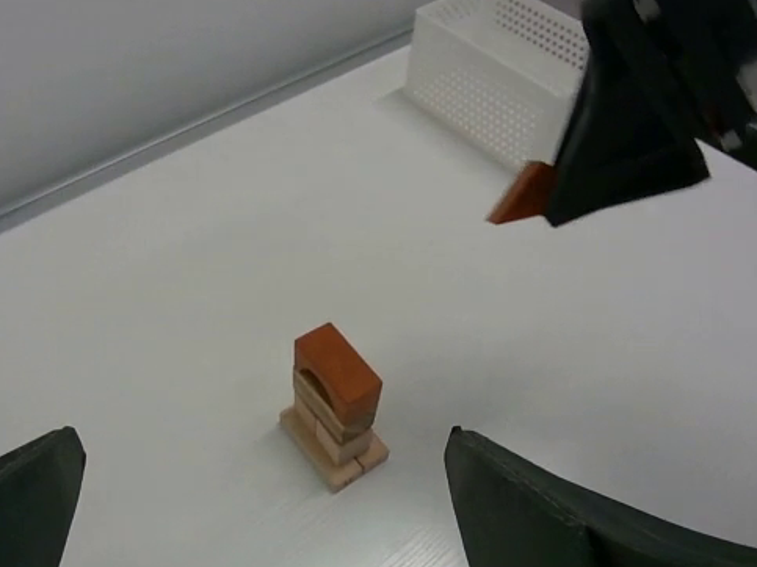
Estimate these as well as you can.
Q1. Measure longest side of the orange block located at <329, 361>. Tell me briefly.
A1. Probably 0.071 m.

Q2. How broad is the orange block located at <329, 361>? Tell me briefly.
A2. About 0.033 m, judging by the image.

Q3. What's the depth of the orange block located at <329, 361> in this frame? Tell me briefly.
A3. It's 0.400 m away.

